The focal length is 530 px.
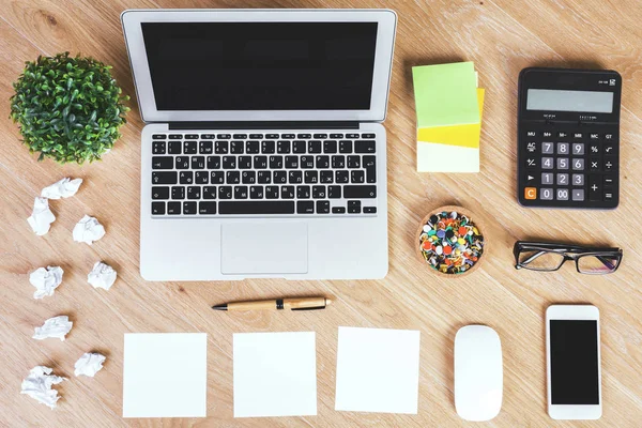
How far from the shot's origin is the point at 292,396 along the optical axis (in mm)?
891

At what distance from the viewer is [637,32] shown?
35.6 inches

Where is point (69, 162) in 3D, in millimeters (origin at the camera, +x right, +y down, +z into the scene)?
(-394, -81, 827)

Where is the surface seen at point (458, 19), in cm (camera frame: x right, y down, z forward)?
(23, -33, 90)

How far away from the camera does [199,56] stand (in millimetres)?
815

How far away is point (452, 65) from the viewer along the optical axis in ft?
2.89

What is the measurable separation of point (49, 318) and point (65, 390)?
0.40 feet

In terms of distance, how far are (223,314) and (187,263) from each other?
0.34 feet

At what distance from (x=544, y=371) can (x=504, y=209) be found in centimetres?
28

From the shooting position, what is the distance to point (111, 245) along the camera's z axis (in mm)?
897

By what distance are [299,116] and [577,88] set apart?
0.46 m

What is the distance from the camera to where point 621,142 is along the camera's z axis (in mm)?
900

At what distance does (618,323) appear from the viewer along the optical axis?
89 centimetres

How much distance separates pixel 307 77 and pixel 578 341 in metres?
0.62

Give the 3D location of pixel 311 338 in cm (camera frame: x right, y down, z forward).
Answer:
(-2, 21, 89)

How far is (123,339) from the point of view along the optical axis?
2.93 ft

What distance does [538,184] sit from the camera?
88 centimetres

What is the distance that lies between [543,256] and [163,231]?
2.08 ft
